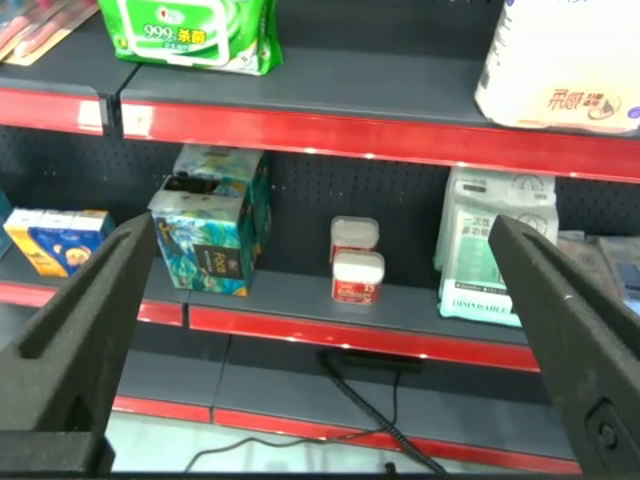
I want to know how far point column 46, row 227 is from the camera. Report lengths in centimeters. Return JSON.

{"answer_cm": 64.2}

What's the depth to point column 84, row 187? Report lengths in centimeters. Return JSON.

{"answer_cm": 88.7}

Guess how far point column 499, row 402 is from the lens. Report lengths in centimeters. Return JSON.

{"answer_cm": 102.7}

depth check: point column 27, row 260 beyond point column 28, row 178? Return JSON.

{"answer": false}

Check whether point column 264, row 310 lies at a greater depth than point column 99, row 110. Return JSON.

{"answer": true}

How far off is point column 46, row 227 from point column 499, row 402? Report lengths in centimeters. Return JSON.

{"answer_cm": 99.6}

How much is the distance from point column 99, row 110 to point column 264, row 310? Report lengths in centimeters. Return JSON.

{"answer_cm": 39.9}

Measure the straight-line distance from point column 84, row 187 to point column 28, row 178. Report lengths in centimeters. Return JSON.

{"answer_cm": 12.7}

